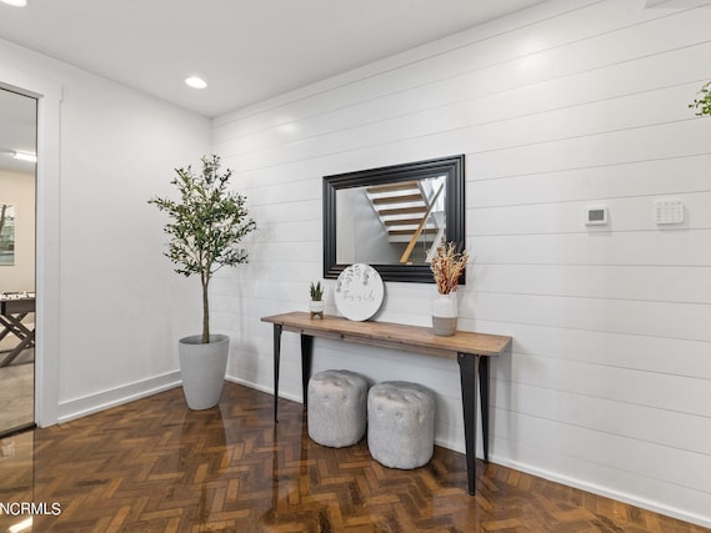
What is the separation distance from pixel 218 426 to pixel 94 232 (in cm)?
188

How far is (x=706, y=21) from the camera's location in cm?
181

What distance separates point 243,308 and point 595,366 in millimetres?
2946

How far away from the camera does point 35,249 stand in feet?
8.94

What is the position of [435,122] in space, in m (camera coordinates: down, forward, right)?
(-0.99, 2.58, 0.55)

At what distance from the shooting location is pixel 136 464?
7.37 ft

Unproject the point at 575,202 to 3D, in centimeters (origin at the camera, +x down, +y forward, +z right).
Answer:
(-36, 210, 123)

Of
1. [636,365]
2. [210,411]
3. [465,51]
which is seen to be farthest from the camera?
[210,411]

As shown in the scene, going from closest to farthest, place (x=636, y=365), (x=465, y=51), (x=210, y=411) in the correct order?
(x=636, y=365) → (x=465, y=51) → (x=210, y=411)

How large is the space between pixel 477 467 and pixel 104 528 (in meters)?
2.02

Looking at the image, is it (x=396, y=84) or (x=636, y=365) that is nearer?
(x=636, y=365)

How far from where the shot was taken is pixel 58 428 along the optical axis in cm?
271

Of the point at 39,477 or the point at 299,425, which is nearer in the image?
the point at 39,477

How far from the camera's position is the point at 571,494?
6.70 ft

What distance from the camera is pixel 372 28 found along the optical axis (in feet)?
8.02

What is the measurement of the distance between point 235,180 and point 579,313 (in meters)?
3.17

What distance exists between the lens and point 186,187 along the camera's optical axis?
3180 mm

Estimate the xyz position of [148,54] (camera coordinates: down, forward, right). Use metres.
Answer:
(-1.58, 2.73, -1.54)

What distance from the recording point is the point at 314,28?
244 centimetres

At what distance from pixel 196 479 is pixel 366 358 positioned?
4.47ft

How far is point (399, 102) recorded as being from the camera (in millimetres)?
2733

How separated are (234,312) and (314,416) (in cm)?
164

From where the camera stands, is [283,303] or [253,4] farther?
[283,303]
